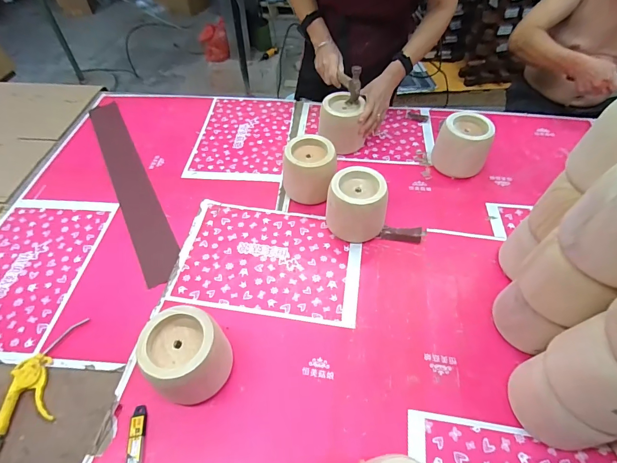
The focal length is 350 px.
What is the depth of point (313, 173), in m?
0.836
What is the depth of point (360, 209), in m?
0.754
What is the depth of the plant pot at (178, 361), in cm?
60.8
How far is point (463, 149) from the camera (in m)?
0.876
